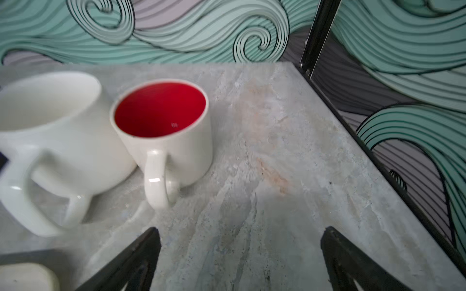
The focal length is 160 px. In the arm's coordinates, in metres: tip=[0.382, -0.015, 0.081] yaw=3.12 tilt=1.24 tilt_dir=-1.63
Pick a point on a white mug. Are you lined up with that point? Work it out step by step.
White mug: at (50, 126)
Going straight down, the gripper lands at: (230, 265)
Error right in the picture ~ -0.143 m
Error up in the picture ~ 0.062 m
Picture right, in the arm's axes = (cos(yaw), sin(yaw)) = (cos(3.12), sin(3.12)) = (-1.000, 0.022)
Picture up, in the arm's axes = (-sin(yaw), cos(yaw)) = (-0.022, -1.000)
Move = error right * picture right + error up * picture up = -0.143 * (-1.000, 0.022) + 0.062 * (-0.022, -1.000) = (0.142, -0.065) m
Goal = tip + move = (0.382, -0.015) + (0.142, -0.065) = (0.524, -0.080) m
Length of the move = sqrt(0.142**2 + (-0.065)**2) = 0.156 m
Lined up (within 0.02 m)? 0.156 >= 0.02, so no
